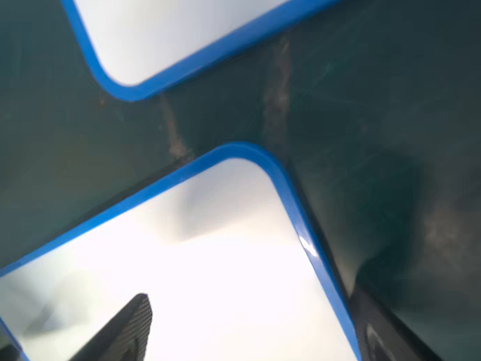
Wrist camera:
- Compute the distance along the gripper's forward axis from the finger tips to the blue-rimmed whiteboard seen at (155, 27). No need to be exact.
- About 4 cm.
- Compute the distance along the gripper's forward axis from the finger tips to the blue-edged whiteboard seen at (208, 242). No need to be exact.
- About 3 cm.
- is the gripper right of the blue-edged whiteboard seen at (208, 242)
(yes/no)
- Yes.
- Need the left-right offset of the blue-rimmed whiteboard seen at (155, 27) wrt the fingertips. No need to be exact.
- Left: 4 cm.
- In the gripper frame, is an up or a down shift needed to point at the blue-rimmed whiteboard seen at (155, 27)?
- Up.
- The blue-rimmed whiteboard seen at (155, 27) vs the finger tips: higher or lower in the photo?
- Higher.
